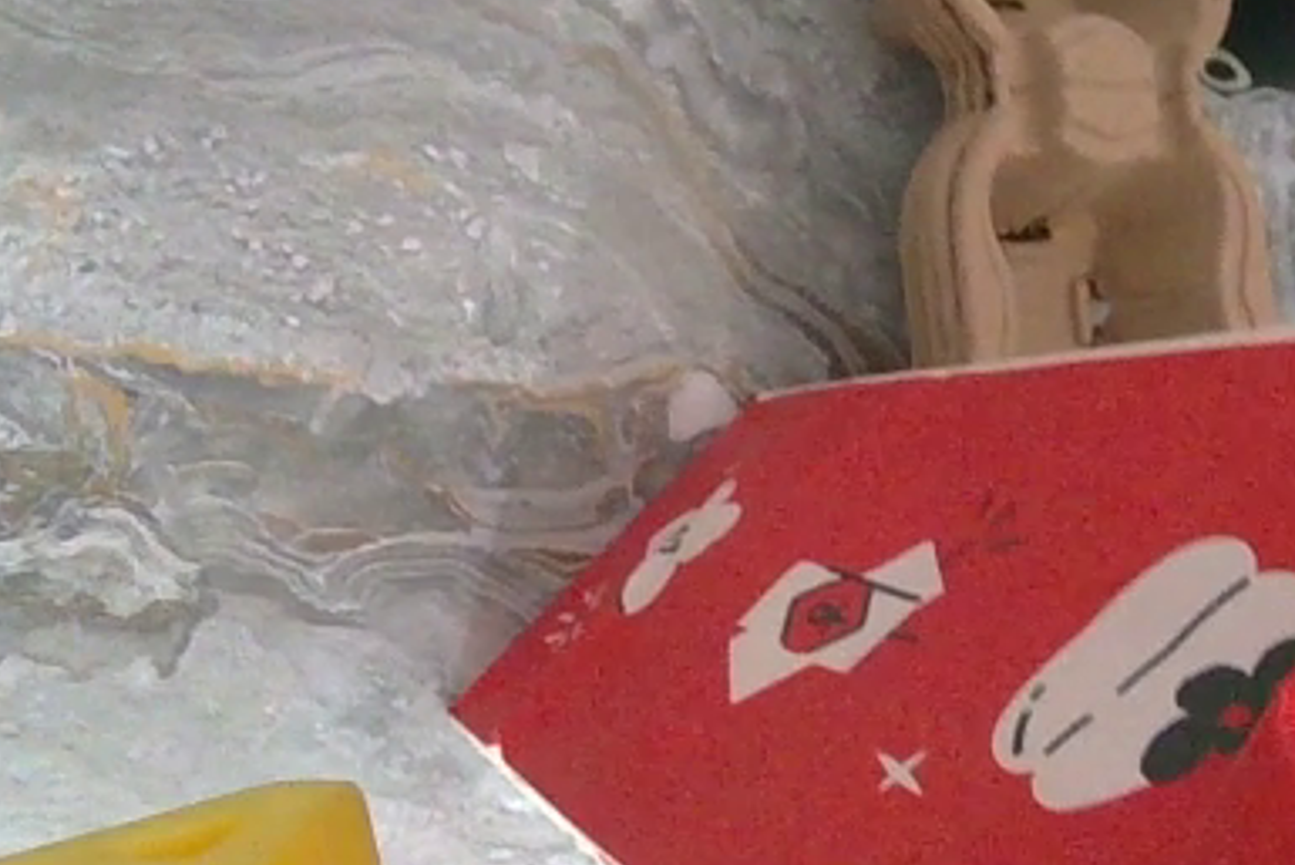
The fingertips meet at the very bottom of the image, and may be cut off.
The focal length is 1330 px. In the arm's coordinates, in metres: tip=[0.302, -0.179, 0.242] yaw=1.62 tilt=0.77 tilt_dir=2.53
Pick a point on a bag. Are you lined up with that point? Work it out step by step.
Bag: at (987, 708)
Spot straight below the gripper: (328, 644)
Gap right in the image ≈ 0.046 m
Gap up in the image ≈ 0.002 m
Image right, in the arm's axes = (cos(yaw), sin(yaw)) = (cos(1.62), sin(1.62)) = (-0.049, 0.999)
Image up, in the arm's axes = (-sin(yaw), cos(yaw)) = (-0.999, -0.049)
Move = gap right × image right + gap up × image up = 0.046 × (-0.049, 0.999) + 0.002 × (-0.999, -0.049) = (-0.004, 0.046) m
Goal = tip + move = (0.302, -0.179) + (-0.004, 0.046) = (0.298, -0.133) m
Distance to move = √((-0.004)² + 0.046²) = 0.046 m
Lined up (within 0.02 m)? 0.046 ≥ 0.02, so no
